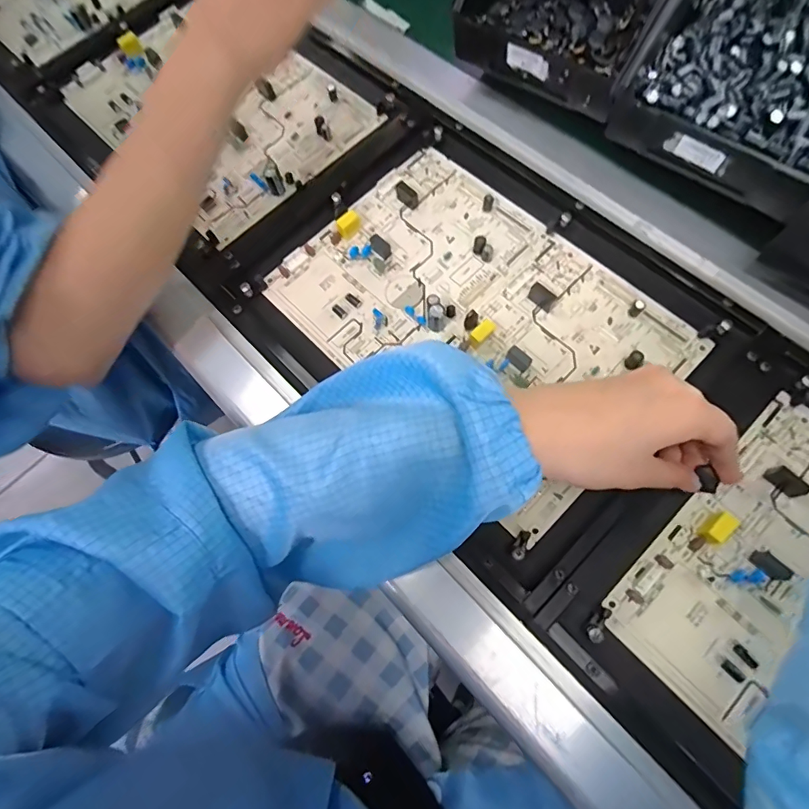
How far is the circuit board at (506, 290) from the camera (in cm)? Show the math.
Opposite edges: (298, 246), (575, 500)
True size ≈ 28.7 cm
Size in pixels = √((575 - 298)² + (500 - 246)²) = 376 px
Focal length ≈ 470 px
Depth = focal length · true size / size in pixels = 470 · 28.7 / 376 = 35.9 cm
